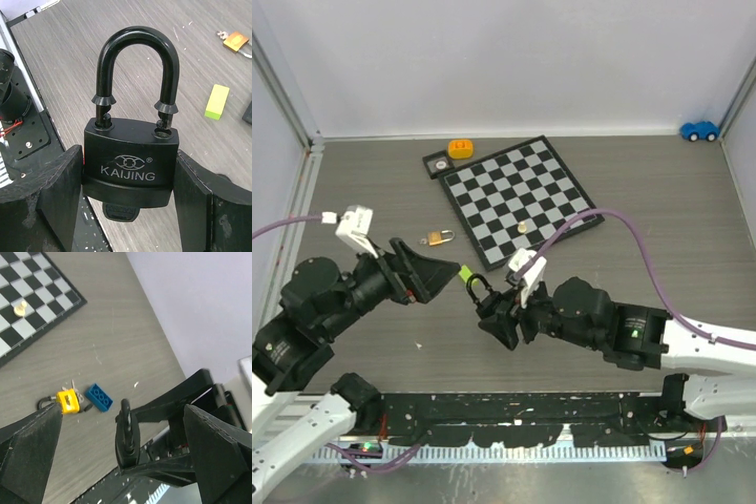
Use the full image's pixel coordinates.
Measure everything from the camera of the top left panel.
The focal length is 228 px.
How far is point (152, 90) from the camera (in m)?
0.412
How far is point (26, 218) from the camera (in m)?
0.063
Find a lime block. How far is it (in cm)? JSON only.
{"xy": [217, 102], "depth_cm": 36.0}
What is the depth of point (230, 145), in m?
0.356
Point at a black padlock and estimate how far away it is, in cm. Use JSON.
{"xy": [129, 157], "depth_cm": 12.5}
